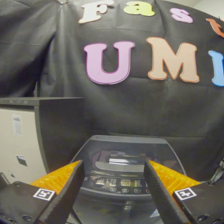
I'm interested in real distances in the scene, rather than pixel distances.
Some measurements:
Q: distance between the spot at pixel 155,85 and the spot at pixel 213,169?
about 83.4 cm
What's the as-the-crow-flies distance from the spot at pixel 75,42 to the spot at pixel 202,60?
about 81.4 cm
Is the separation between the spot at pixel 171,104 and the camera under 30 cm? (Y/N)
N
